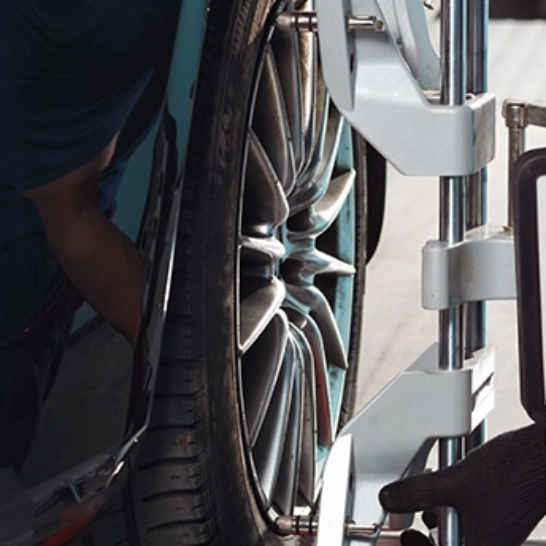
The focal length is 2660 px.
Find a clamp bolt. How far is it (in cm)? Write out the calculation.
Location: (519, 134)
Edge pixels: (508, 226), (530, 105)
Span in pixels = √((530 - 508)² + (226 - 105)²) = 123 px
Actual span ≈ 10.4 cm
Depth = focal length · actual span / span in pixels = 2660 · 10.4 / 123 = 224.9 cm
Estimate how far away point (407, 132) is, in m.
2.15
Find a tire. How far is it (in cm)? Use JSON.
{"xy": [237, 324], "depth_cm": 213.4}
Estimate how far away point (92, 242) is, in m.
1.89
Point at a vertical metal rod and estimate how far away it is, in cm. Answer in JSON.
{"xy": [449, 215], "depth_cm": 219.5}
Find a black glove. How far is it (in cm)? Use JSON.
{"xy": [483, 502], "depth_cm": 209.8}
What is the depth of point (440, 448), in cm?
226.0
